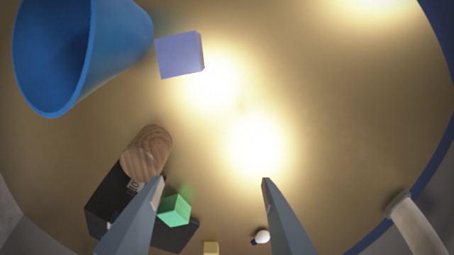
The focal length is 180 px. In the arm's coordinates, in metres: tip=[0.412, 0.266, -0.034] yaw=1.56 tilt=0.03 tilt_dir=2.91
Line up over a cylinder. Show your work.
Cylinder: pixel (146, 153)
Where the gripper would land: (214, 143)
Offset right in the image: about -0.052 m
Offset up in the image: about 0.017 m (as if seen from straight overhead; perspective puts the point's pixel below the landing spot)
Image right, in the arm's axes = (cos(yaw), sin(yaw)) = (cos(1.56), sin(1.56)) = (0.011, 1.000)
Image up, in the arm's axes = (-sin(yaw), cos(yaw)) = (-1.000, 0.011)
Move = offset right * image right + offset up * image up = -0.052 * (0.011, 1.000) + 0.017 * (-1.000, 0.011) = (-0.018, -0.052) m
Goal = tip + move = (0.412, 0.266) + (-0.018, -0.052) = (0.394, 0.214) m
Distance to move = sqrt((-0.018)^2 + (-0.052)^2) = 0.055 m
Already lined up (within 0.02 m)? 0.055 >= 0.02, so no
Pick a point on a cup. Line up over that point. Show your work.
Cup: pixel (69, 46)
Where the gripper would land: (214, 143)
Offset right in the image: about -0.116 m
Offset up in the image: about 0.111 m
Image right, in the arm's axes = (cos(yaw), sin(yaw)) = (cos(1.56), sin(1.56)) = (0.011, 1.000)
Image up, in the arm's axes = (-sin(yaw), cos(yaw)) = (-1.000, 0.011)
Move = offset right * image right + offset up * image up = -0.116 * (0.011, 1.000) + 0.111 * (-1.000, 0.011) = (-0.112, -0.115) m
Goal = tip + move = (0.412, 0.266) + (-0.112, -0.115) = (0.300, 0.151) m
Distance to move = sqrt((-0.112)^2 + (-0.115)^2) = 0.161 m
Already lined up (within 0.02 m)? 0.161 >= 0.02, so no
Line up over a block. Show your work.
Block: pixel (174, 210)
Where the gripper would land: (214, 143)
Offset right in the image: about -0.049 m
Offset up in the image: about -0.077 m
Image right, in the arm's axes = (cos(yaw), sin(yaw)) = (cos(1.56), sin(1.56)) = (0.011, 1.000)
Image up, in the arm's axes = (-sin(yaw), cos(yaw)) = (-1.000, 0.011)
Move = offset right * image right + offset up * image up = -0.049 * (0.011, 1.000) + (-0.077) * (-1.000, 0.011) = (0.076, -0.050) m
Goal = tip + move = (0.412, 0.266) + (0.076, -0.050) = (0.488, 0.216) m
Distance to move = sqrt(0.076^2 + (-0.050)^2) = 0.091 m
Already lined up (within 0.02 m)? 0.091 >= 0.02, so no
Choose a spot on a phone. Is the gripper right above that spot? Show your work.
Phone: pixel (172, 235)
Where the gripper would land: (214, 143)
Offset right in the image: about -0.076 m
Offset up in the image: about -0.178 m
Image right, in the arm's axes = (cos(yaw), sin(yaw)) = (cos(1.56), sin(1.56)) = (0.011, 1.000)
Image up, in the arm's axes = (-sin(yaw), cos(yaw)) = (-1.000, 0.011)
Move = offset right * image right + offset up * image up = -0.076 * (0.011, 1.000) + (-0.178) * (-1.000, 0.011) = (0.177, -0.078) m
Goal = tip + move = (0.412, 0.266) + (0.177, -0.078) = (0.589, 0.188) m
Distance to move = sqrt(0.177^2 + (-0.078)^2) = 0.193 m
Lined up (within 0.02 m)? 0.193 >= 0.02, so no
